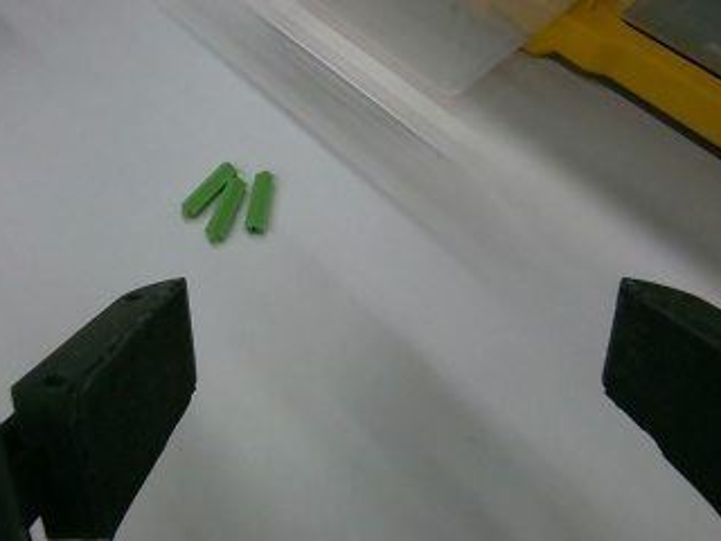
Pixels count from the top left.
1. does the pegs at [228, 204] exceed 40 cm in distance from the camera
(Y/N)
N
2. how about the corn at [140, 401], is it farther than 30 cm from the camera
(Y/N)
Not found
